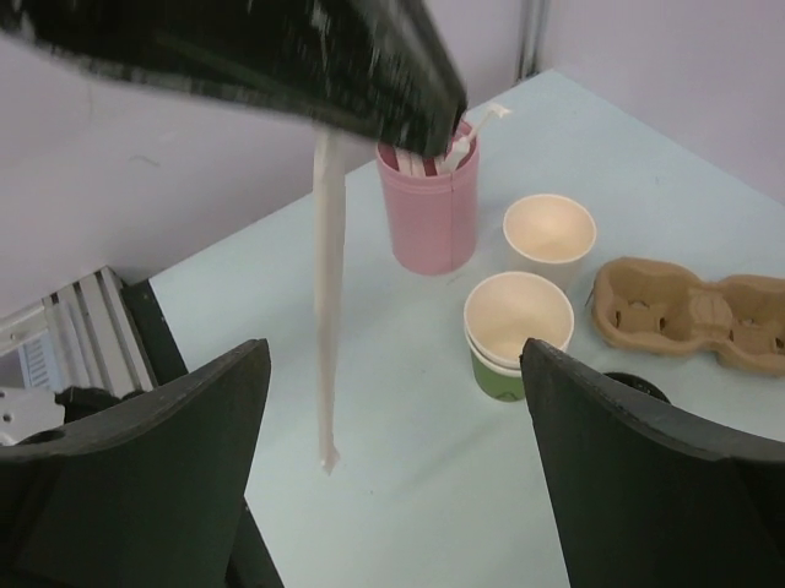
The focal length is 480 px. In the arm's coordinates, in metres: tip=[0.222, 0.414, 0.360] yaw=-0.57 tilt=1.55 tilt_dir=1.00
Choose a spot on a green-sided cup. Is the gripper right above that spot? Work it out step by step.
Green-sided cup: pixel (518, 321)
Where the gripper would land: (445, 552)
Gap right in the picture ≈ 0.082 m
Gap up in the picture ≈ 0.175 m
Picture right, in the arm's axes = (cos(yaw), sin(yaw)) = (cos(-0.57), sin(-0.57)) = (0.842, -0.540)
Picture up, in the arm's axes = (-sin(yaw), cos(yaw)) = (0.540, 0.842)
Move = gap right × picture right + gap up × picture up = 0.082 × (0.842, -0.540) + 0.175 × (0.540, 0.842) = (0.164, 0.103) m
Goal = tip + move = (0.222, 0.414) + (0.164, 0.103) = (0.386, 0.517) m
Distance to move = √(0.164² + 0.103²) = 0.194 m
Lined up (within 0.02 m)? 0.194 ≥ 0.02, so no
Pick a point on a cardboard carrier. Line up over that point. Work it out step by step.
Cardboard carrier: pixel (687, 312)
Where the gripper would land: (445, 552)
Gap right in the picture ≈ 0.251 m
Gap up in the picture ≈ 0.194 m
Picture right, in the arm's axes = (cos(yaw), sin(yaw)) = (cos(-0.57), sin(-0.57)) = (0.842, -0.540)
Picture up, in the arm's axes = (-sin(yaw), cos(yaw)) = (0.540, 0.842)
Move = gap right × picture right + gap up × picture up = 0.251 × (0.842, -0.540) + 0.194 × (0.540, 0.842) = (0.316, 0.028) m
Goal = tip + move = (0.222, 0.414) + (0.316, 0.028) = (0.538, 0.442) m
Distance to move = √(0.316² + 0.028²) = 0.317 m
Lined up to begin with (within 0.02 m)? 0.317 ≥ 0.02, so no
